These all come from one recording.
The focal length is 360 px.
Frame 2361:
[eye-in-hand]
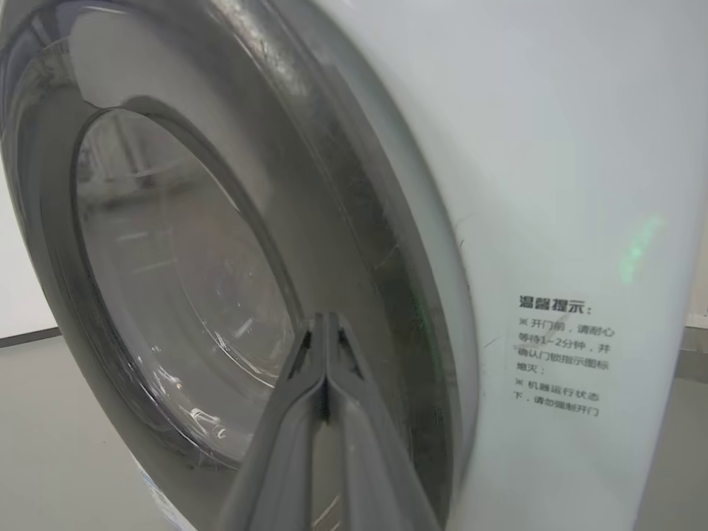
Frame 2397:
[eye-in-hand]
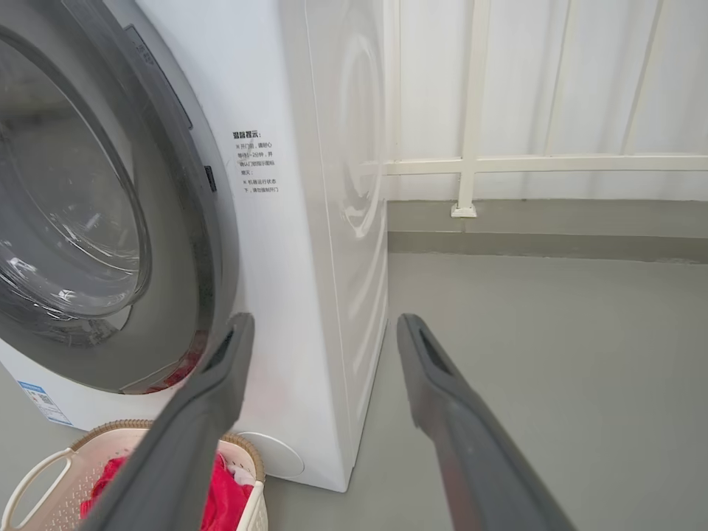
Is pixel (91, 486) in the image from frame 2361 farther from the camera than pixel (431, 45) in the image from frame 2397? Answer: No
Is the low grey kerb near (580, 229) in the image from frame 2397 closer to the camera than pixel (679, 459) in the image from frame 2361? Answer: No
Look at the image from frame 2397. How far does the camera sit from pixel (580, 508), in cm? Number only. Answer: 49.0
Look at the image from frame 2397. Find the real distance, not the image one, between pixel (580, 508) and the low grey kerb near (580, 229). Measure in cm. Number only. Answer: 73.7
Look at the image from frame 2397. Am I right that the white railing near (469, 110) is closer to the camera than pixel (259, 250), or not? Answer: No
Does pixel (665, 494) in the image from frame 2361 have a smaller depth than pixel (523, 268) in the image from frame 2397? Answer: Yes
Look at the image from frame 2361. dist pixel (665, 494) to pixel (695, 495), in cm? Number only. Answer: 4.0
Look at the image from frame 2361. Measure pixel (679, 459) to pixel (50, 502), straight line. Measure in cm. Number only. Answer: 113.1
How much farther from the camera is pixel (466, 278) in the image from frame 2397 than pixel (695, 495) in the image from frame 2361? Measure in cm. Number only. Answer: 40.3
